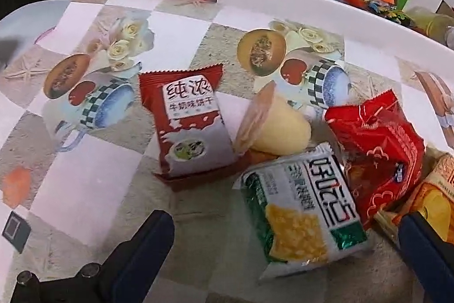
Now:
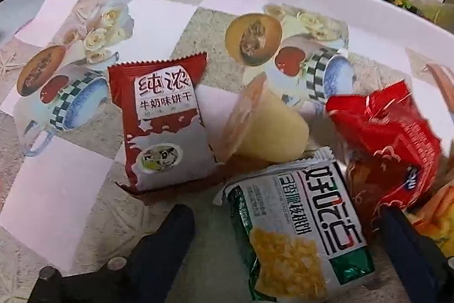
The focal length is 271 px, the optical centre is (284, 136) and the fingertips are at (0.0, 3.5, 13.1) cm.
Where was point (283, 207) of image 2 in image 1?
[291, 188]
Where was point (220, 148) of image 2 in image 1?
[239, 143]
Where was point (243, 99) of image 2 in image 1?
[256, 104]
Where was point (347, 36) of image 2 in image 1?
[343, 48]
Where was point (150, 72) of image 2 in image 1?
[176, 80]
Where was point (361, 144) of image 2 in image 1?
[355, 146]
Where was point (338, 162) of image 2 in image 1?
[335, 155]
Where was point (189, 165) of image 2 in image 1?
[214, 156]
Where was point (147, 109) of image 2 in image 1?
[176, 111]
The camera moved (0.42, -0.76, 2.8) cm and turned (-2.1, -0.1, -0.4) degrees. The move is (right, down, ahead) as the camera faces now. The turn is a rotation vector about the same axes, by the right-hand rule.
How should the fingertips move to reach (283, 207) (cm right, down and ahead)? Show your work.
In image 1: (291, 188)
Lens distortion: small
Corrected for the turn = (291, 188) rotated by (2.1, 0.1, 0.4) degrees = (291, 178)
Parallax in y = 178 − 207 = -29 px
Pixels from centre = 178 − 136 = 42 px
Depth = (focal length × move down − pixels from centre × move ahead) / parallax = (271 × (-0.76) − 42 × 2.8) / (-29) = (-205.96 − 117.6) / (-29) = -323.56 / (-29) = 11.2 cm
Right of the camera = (x − centre x) × depth / focal length = (283 − 284) × 11.2 / 271 = 0.0 cm
Down from the camera = (y − centre y) × depth / focal length = (207 − 136) × 11.2 / 271 = 2.9 cm
Offset = (right, down, depth) − fingertips = (0.0, 2.9, 11.2) − (0.0, 3.5, 13.1) = (0.0, -0.6, -1.9) cm
Between the fingers? yes
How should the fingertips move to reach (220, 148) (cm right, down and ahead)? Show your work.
In image 1: (239, 143)
Lens distortion: small
Corrected for the turn = (239, 143) rotated by (2.1, 0.1, 0.4) degrees = (239, 133)
Parallax in x = 239 − 220 = 19 px
Pixels from centre = 239 − 284 = -45 px
Depth = (focal length × move right − pixels from centre × move ahead) / parallax = (271 × 0.42 − (-45) × 2.8) / 19 = (113.82 − (-126)) / 19 = 239.82 / 19 = 12.6 cm
Right of the camera = (x − centre x) × depth / focal length = (220 − 284) × 12.6 / 271 = -3.0 cm
Down from the camera = (y − centre y) × depth / focal length = (148 − 136) × 12.6 / 271 = 0.6 cm
Offset = (right, down, depth) − fingertips = (-3.0, 0.6, 12.6) − (0.0, 3.5, 13.1) = (-3.0, -2.9, -0.5) cm
Between the fingers? no
